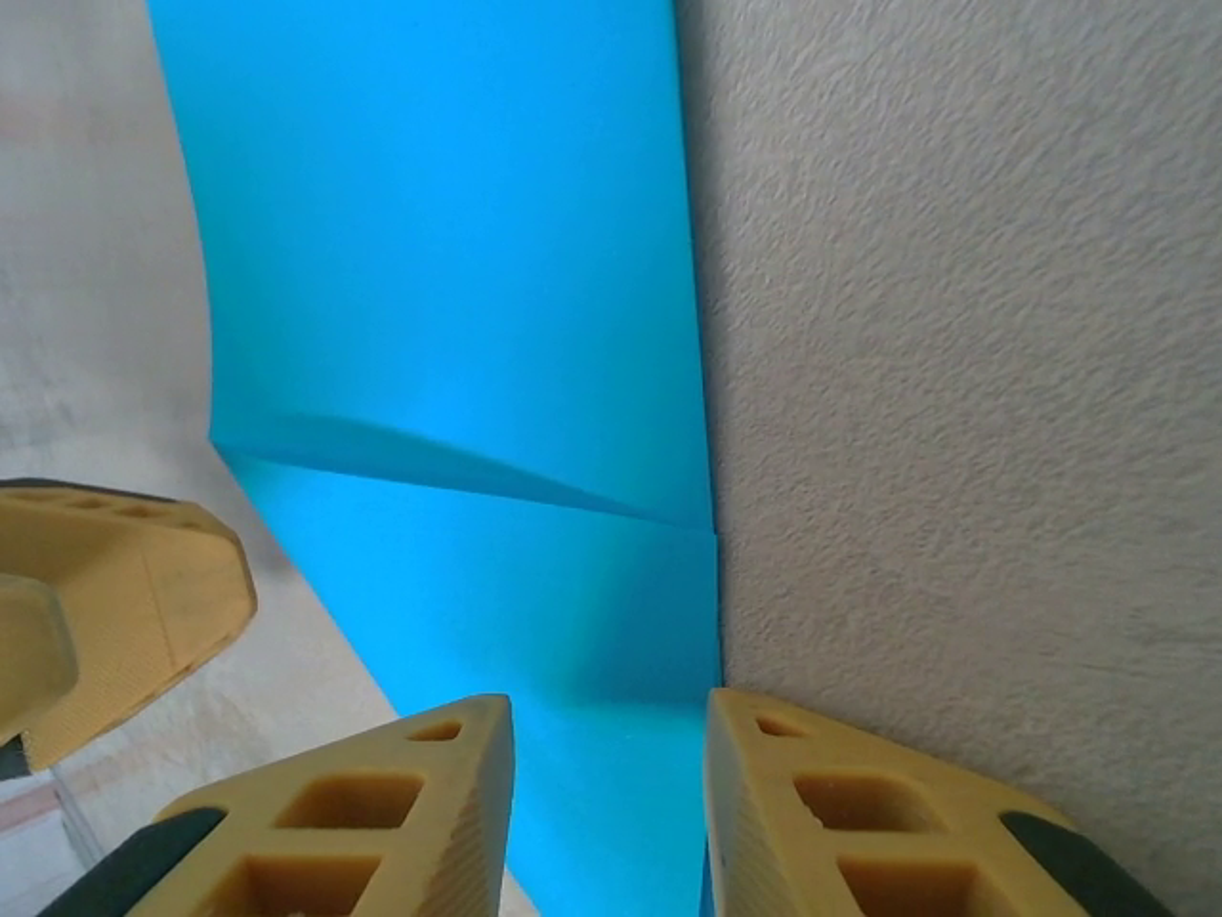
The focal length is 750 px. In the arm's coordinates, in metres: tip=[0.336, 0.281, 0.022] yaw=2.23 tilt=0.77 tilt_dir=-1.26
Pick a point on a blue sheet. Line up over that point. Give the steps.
Blue sheet: at (440, 190)
Going straight down, the gripper lands at: (646, 703)
Offset right in the image ~ -0.031 m
Offset up in the image ~ 0.066 m
Image right, in the arm's axes = (cos(yaw), sin(yaw)) = (cos(2.23), sin(2.23)) = (-0.612, 0.790)
Image up, in the arm's axes = (-sin(yaw), cos(yaw)) = (-0.790, -0.612)
Move = offset right * image right + offset up * image up = -0.031 * (-0.612, 0.790) + 0.066 * (-0.790, -0.612) = (-0.033, -0.065) m
Target = tip + move = (0.336, 0.281) + (-0.033, -0.065) = (0.303, 0.216) m
Distance to move = sqrt((-0.033)**2 + (-0.065)**2) = 0.073 m
Lined up before moving (within 0.02 m)? 0.073 >= 0.02, so no
